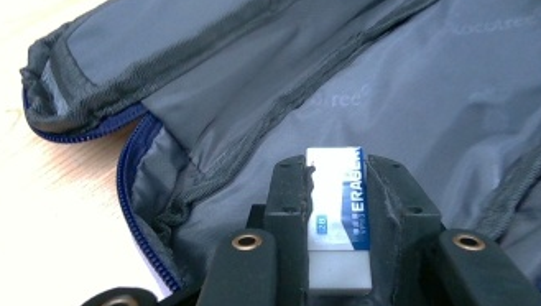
Looking through the camera, pixel (374,209) is about nine centimetres away.
The estimated depth of pixel (400,45) from the camera is seventeen centimetres.
The distance between the lens and pixel (367,206) is nine centimetres.
